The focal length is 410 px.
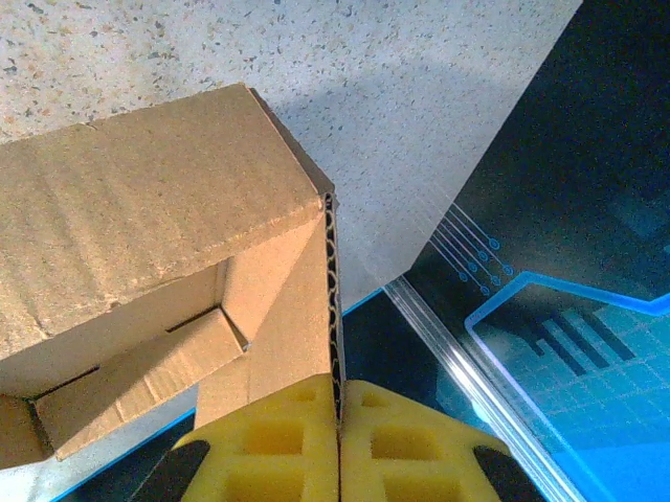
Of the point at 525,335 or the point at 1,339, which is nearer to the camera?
the point at 1,339

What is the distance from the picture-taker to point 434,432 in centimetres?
6.7

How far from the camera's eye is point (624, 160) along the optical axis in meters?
0.381

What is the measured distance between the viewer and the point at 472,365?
76.3 centimetres

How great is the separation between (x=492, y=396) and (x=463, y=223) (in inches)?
13.85

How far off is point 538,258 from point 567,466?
1.354 ft

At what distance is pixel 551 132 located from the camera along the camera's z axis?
427 mm

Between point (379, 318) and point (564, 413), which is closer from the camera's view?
point (564, 413)

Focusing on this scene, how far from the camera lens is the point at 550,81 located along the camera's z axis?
15.79 inches

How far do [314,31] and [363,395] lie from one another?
180mm

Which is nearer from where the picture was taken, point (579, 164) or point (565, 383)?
point (579, 164)

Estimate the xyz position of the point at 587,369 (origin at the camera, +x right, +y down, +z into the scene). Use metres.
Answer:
(0.343, 0.162, 0.547)

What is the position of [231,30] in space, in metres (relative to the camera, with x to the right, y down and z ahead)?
(-0.044, -0.093, 0.171)

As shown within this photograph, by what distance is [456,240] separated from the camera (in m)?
0.644

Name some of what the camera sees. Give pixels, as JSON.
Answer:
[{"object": "upright cardboard wall", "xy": [303, 303]}]

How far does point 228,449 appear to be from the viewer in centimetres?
6.2

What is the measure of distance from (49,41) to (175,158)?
0.067 metres

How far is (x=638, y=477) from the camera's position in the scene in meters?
0.564
